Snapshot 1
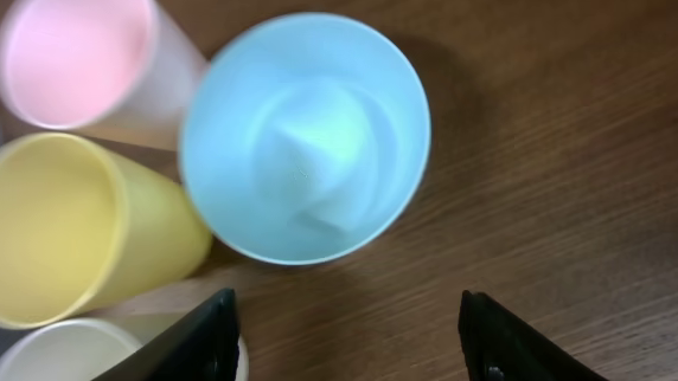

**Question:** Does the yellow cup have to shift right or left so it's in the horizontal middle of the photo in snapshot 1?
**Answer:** Right.

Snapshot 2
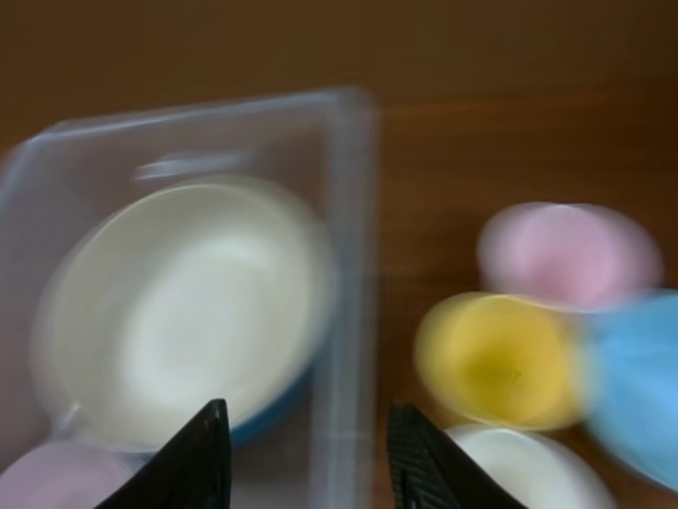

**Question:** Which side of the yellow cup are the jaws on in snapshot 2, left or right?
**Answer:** Left.

